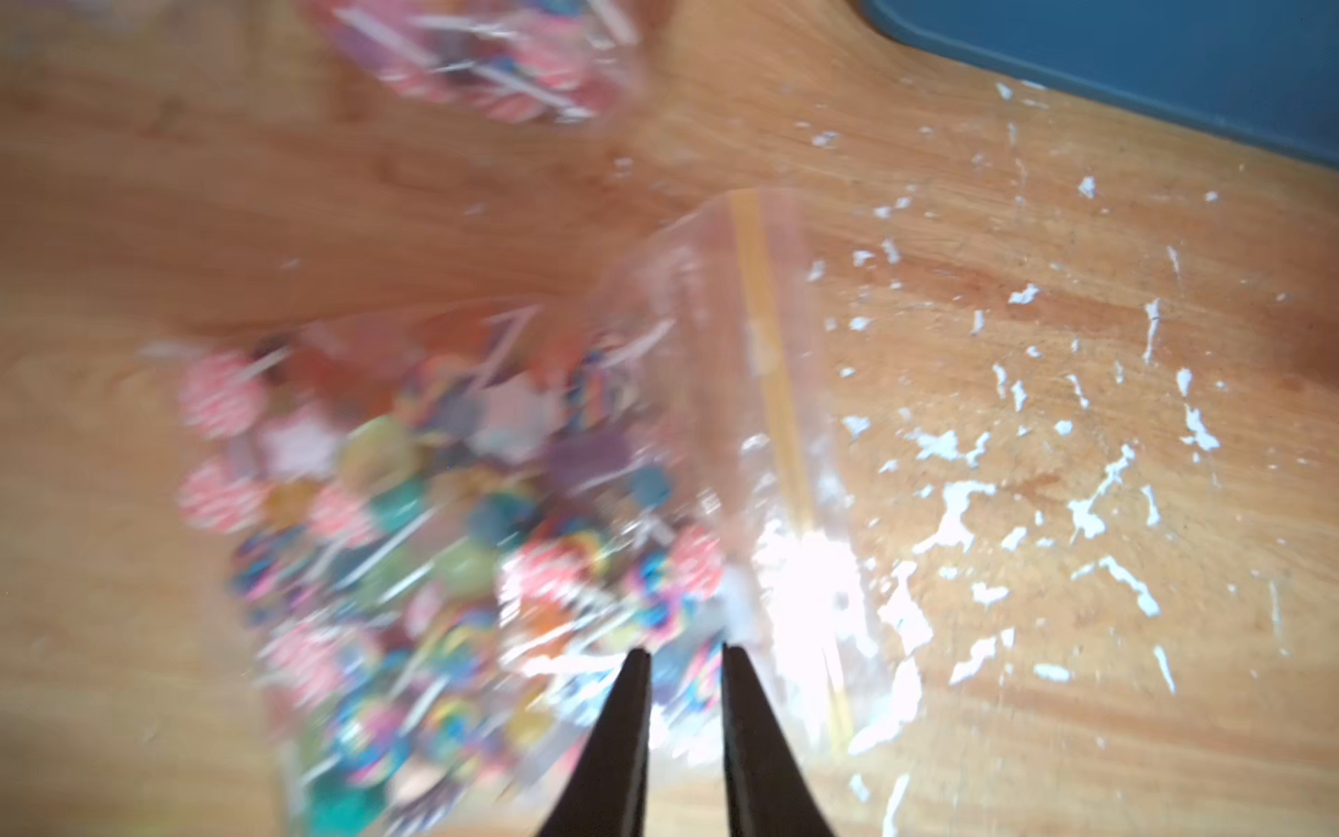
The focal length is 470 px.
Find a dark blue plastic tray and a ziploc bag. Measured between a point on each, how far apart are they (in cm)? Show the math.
Dark blue plastic tray: pixel (1229, 68), depth ≈ 17.2 cm
Ziploc bag: pixel (425, 605), depth ≈ 15.7 cm
Gap in the image plane ≈ 33.9 cm
Depth gap = 17.2 - 15.7 = 1.5 cm
Distance = √(gap in the image plane² + depth gap²) = √(33.9² + 1.5²) = 33.9 cm
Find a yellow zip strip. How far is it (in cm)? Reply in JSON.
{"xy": [750, 234], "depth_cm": 16.9}
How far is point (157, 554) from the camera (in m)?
0.162
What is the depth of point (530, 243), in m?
0.165
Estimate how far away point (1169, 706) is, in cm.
18.8
